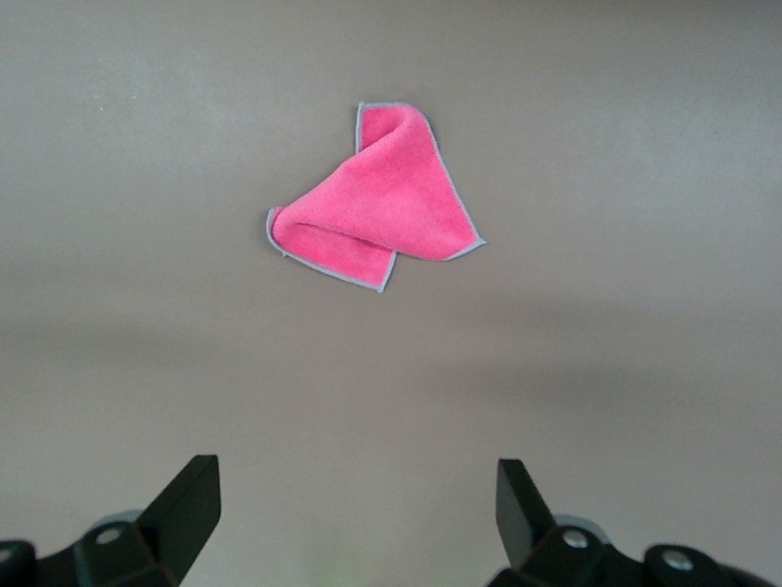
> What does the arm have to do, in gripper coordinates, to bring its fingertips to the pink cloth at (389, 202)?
0.3 inches right, 4.8 inches up, 15.2 inches forward.
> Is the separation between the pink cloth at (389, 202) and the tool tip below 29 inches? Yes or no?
Yes.
